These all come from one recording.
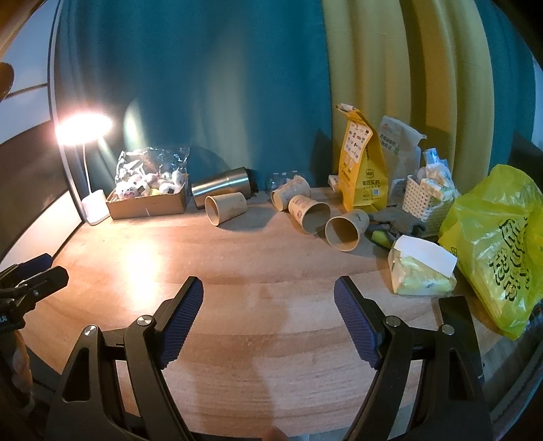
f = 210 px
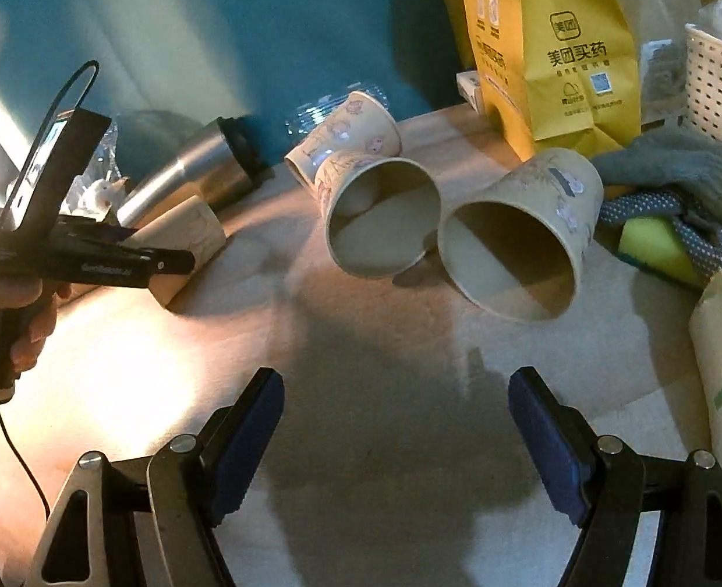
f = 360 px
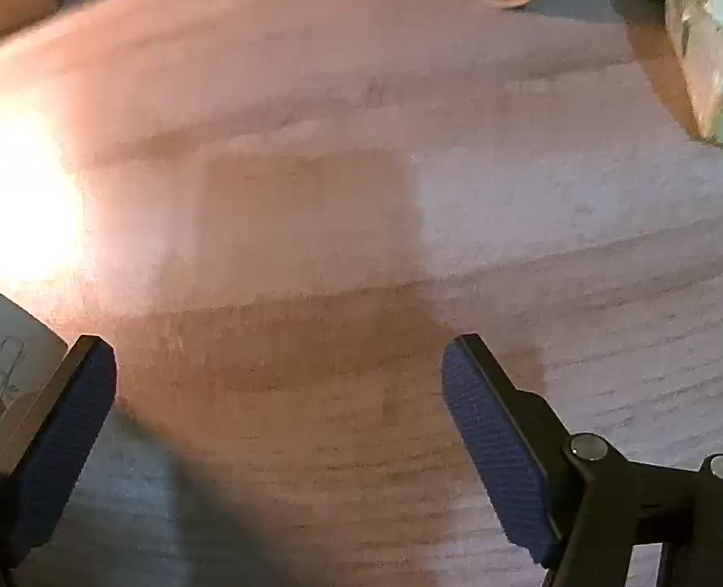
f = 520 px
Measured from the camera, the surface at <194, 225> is 0.229 metres away.
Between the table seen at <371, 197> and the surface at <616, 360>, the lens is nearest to the surface at <616, 360>.
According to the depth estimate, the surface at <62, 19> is 0.368 metres from the camera.
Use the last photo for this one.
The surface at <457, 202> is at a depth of 0.210 metres.
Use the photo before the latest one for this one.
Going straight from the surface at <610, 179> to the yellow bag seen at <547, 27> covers 0.101 metres.
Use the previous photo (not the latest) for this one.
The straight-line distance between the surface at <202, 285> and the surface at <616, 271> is 0.309 metres.
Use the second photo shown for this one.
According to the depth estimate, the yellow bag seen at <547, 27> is 0.148 metres from the camera.
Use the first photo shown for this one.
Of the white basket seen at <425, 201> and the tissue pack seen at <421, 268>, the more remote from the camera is the white basket.
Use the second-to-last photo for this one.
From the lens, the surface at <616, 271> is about 0.167 metres away.
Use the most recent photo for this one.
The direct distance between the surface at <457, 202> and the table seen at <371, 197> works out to 0.037 metres.
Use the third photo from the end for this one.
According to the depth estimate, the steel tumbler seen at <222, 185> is 0.533 metres from the camera.
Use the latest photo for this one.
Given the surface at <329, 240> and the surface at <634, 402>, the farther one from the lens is the surface at <329, 240>.
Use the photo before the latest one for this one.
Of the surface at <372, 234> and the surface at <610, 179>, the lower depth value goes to the surface at <610, 179>.
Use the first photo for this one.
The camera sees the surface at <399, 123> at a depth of 0.404 metres.
